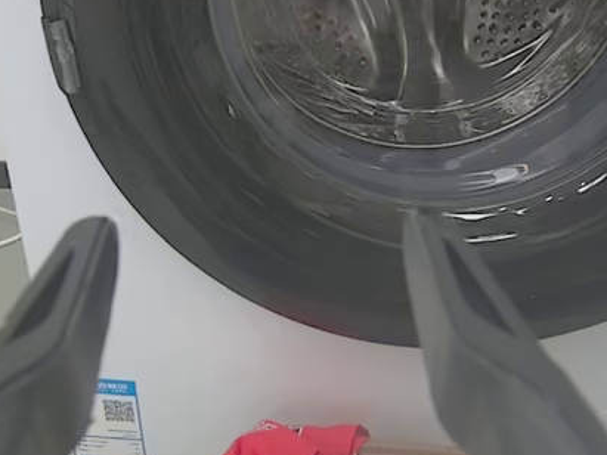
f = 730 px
Of point (0, 18) and point (226, 300), which lies nearer to the camera? point (0, 18)
Need to know the nearer one: point (0, 245) or point (426, 74). point (426, 74)
Quick one: depth of point (232, 241)? Report lengths in mm. A rough figure will do. 506
How far apart, point to point, are point (226, 300) and point (556, 299)? Report lengths in mm. A rough figure will do. 245
i need the depth for point (556, 299)
Report lengths in mm. A rough figure will do. 499
Find the depth of point (136, 166). Report lengths in mm. A rough figure will do. 481
Find the real distance, not the image one, between point (232, 241) and point (426, 74). Report lengths in mm. A rough figure will do. 184
